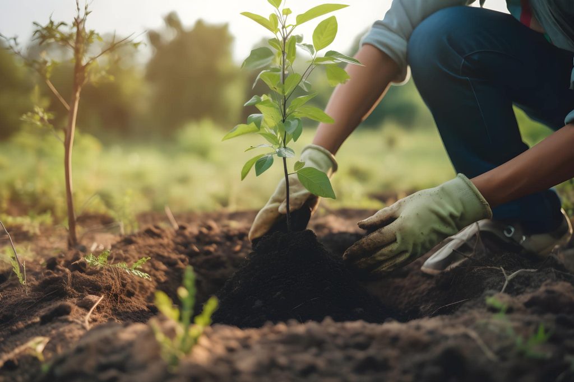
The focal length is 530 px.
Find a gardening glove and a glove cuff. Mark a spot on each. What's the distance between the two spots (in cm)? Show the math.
Gardening glove: pixel (416, 225), depth: about 84.2 cm
Glove cuff: pixel (473, 200), depth: about 83.6 cm
Difference across the image: about 9.6 cm
Depth difference = 84.2 - 83.6 = 0.6 cm
Total distance = sqrt(difference across the image^2 + depth difference^2) = sqrt(9.6^2 + 0.6^2) = 9.6 cm
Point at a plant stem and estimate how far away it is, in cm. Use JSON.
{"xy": [72, 125], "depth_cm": 97.4}
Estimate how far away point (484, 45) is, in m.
0.966
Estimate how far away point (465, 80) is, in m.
0.973
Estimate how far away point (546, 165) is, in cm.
79.3
